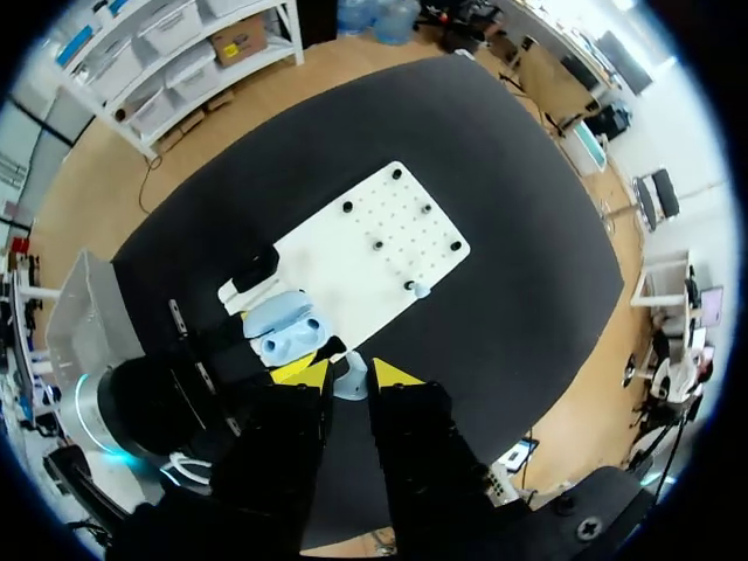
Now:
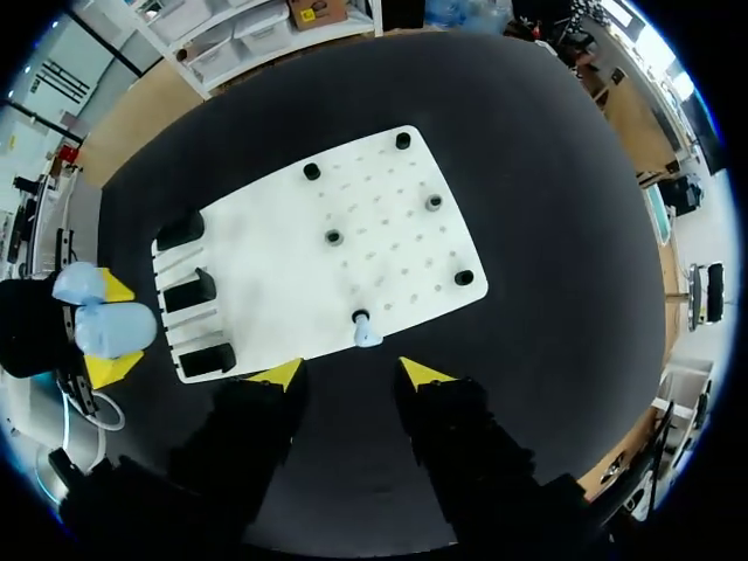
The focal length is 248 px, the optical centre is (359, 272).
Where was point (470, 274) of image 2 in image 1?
[458, 242]
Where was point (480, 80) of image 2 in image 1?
[426, 108]
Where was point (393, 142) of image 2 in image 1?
[390, 175]
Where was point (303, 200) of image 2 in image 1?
[346, 227]
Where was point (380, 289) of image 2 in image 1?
[413, 267]
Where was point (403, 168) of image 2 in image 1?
[402, 191]
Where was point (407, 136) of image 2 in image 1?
[398, 170]
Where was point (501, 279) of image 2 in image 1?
[477, 240]
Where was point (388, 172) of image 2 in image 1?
[393, 196]
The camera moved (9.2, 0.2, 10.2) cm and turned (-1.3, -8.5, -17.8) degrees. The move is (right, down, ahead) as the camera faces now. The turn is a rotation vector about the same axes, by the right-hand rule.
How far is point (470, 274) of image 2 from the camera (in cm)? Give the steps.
Match in image 1: (458, 242)
Lens distortion: too large to triangulate
Estimated depth ~ 16.5 cm
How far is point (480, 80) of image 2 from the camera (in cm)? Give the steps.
Match in image 1: (426, 108)
Lens distortion: too large to triangulate
Estimated depth ~ 19.6 cm
